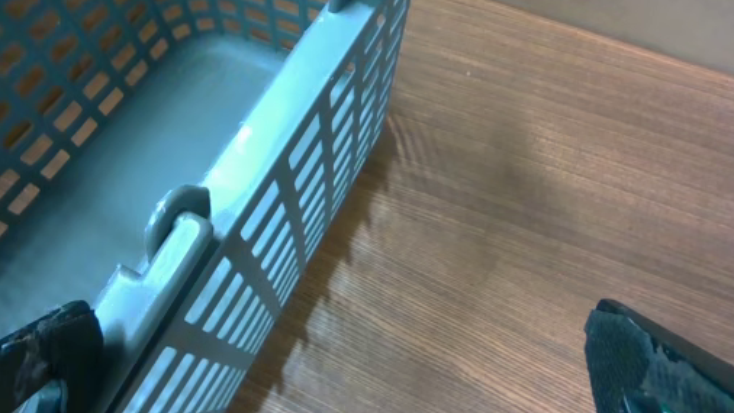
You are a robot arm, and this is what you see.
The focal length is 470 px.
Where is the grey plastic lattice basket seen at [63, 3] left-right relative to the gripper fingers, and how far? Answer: left 21.0 centimetres
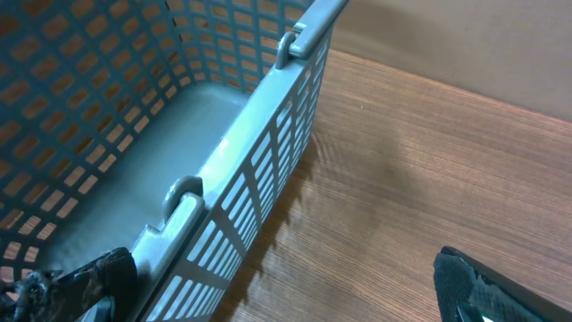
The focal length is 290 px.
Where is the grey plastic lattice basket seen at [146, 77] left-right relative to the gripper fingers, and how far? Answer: left 20.3 centimetres
